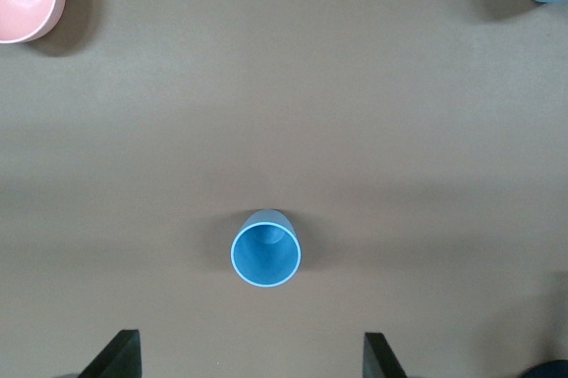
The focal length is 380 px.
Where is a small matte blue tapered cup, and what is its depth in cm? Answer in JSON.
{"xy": [265, 255], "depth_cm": 50.0}
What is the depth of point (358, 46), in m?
0.47
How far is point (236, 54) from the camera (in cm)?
47.2
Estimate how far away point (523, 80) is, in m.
0.48
